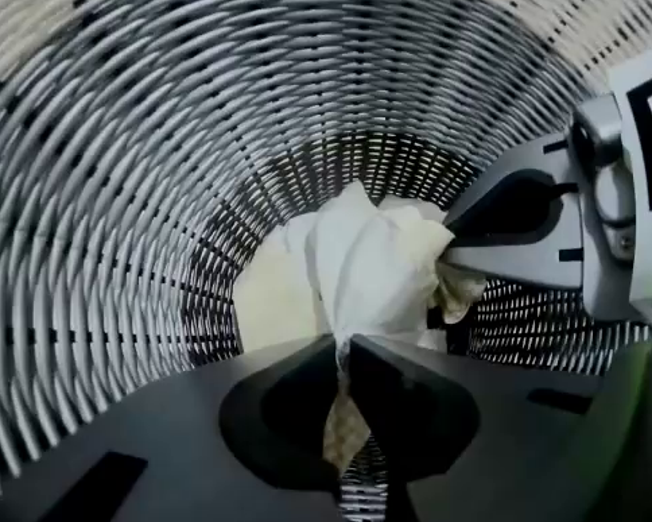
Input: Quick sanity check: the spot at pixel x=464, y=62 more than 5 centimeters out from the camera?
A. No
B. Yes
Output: B.
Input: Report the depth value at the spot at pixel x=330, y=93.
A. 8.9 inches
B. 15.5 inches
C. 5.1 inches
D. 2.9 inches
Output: C.
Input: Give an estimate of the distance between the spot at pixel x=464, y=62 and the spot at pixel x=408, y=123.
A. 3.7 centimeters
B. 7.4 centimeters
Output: B.
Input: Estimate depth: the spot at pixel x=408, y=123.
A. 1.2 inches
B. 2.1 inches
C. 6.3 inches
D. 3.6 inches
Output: C.
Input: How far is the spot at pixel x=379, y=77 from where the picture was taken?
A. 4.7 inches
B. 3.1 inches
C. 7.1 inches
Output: A.
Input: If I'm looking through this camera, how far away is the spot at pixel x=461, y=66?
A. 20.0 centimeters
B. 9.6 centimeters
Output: B.
